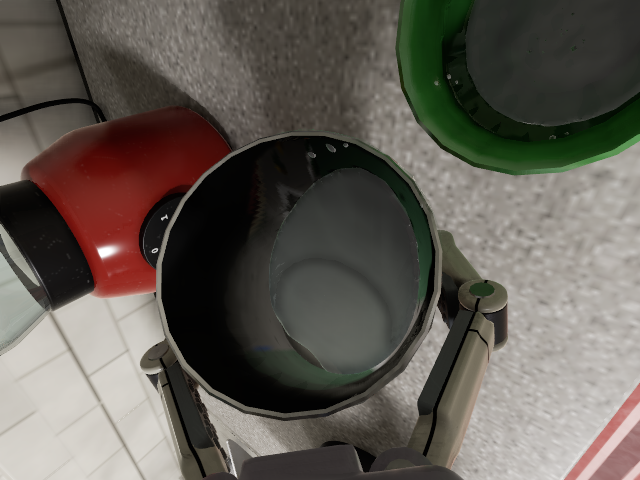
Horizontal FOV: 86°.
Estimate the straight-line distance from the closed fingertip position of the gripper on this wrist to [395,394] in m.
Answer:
0.27

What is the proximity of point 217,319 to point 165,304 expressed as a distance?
0.093ft

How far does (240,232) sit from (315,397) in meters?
0.07

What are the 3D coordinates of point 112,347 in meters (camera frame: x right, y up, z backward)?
(-0.376, -0.195, -0.623)

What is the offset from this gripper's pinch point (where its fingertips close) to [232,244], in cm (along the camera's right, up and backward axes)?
(-3.3, 1.4, -0.1)

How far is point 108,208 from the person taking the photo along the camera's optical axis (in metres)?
0.25

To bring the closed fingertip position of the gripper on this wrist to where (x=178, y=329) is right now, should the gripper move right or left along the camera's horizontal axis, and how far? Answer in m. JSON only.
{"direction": "left", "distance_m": 0.037}

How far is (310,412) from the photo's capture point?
75 millimetres

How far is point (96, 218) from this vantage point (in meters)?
0.25

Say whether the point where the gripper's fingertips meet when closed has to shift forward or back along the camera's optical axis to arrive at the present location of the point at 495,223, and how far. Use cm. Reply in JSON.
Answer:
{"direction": "forward", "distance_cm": 8.7}

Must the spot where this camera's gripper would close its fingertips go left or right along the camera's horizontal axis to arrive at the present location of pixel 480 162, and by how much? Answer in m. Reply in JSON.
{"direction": "right", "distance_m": 0.053}

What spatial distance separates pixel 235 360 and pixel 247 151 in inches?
2.55

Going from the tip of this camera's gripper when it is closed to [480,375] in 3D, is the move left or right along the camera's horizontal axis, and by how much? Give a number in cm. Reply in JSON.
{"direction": "right", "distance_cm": 3.6}

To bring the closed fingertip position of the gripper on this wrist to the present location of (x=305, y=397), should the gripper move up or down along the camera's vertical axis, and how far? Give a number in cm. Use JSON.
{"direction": "down", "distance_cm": 2.9}

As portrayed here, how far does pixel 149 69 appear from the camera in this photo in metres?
0.36

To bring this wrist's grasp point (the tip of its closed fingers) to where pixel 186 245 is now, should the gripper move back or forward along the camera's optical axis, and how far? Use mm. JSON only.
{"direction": "back", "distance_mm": 25}

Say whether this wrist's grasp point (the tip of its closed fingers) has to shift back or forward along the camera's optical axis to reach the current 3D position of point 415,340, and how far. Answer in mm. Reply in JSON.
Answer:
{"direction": "back", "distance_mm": 53}

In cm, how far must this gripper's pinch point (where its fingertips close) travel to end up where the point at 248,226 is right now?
3.5

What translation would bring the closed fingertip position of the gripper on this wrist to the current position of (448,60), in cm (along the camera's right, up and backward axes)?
(6.0, 9.9, -3.1)

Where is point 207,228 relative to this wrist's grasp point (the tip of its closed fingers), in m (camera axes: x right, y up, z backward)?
(-0.036, 0.019, 0.017)
